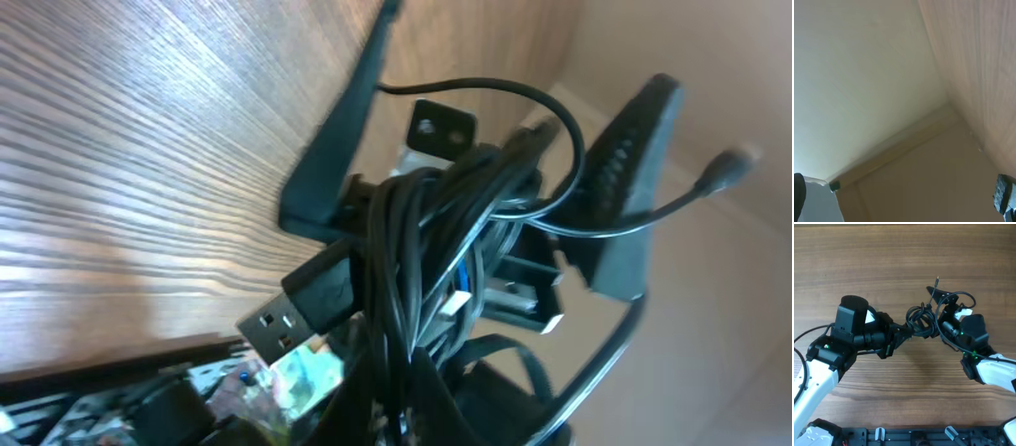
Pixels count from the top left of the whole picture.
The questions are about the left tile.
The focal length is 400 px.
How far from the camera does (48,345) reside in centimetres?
28.3

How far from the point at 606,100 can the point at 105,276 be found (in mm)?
894

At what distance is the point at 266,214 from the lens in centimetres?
38.0

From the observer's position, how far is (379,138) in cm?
44.7

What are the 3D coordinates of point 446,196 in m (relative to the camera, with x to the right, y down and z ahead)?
(0.014, -0.008, 0.114)

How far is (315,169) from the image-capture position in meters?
0.137

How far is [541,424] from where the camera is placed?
186mm

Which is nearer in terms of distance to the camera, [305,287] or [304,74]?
[305,287]

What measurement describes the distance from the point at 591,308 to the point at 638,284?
74.7 centimetres

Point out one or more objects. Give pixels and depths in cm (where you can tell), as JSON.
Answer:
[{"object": "cables", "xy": [414, 236]}, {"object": "flat plug", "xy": [278, 325], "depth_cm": 13.9}]

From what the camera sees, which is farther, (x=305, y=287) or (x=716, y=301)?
(x=716, y=301)

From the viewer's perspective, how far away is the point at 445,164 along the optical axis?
0.728 feet

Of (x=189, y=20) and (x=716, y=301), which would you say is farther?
(x=716, y=301)

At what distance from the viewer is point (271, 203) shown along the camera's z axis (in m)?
0.375

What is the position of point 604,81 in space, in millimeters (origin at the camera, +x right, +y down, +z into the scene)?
(408, -281, 783)

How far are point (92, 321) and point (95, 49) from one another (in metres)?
0.214

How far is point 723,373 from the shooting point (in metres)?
0.762

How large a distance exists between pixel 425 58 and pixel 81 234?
1.072 feet
